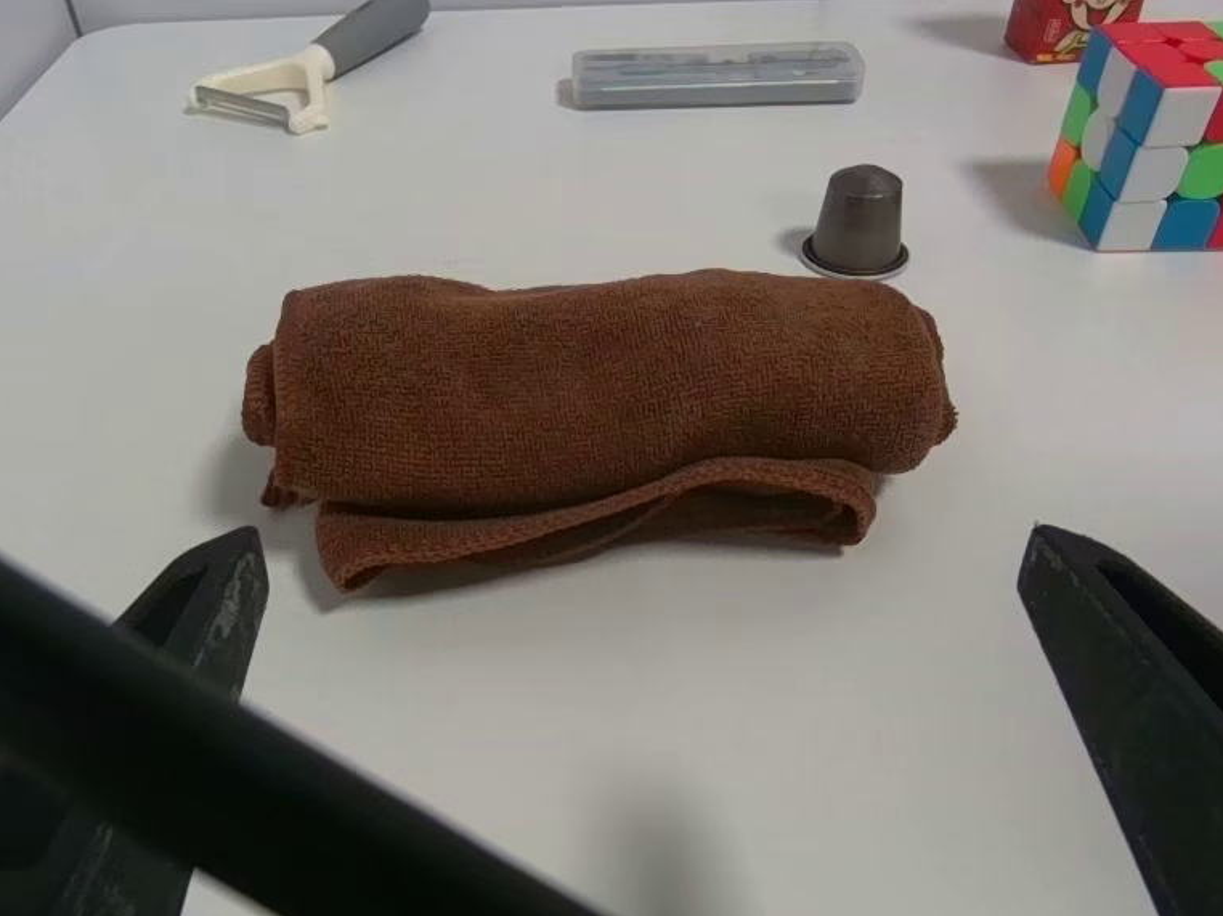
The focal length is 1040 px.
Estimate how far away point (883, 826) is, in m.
0.197
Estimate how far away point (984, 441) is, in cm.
27.9
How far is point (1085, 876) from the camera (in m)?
0.188
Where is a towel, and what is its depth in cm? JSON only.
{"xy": [593, 417], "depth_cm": 23.2}
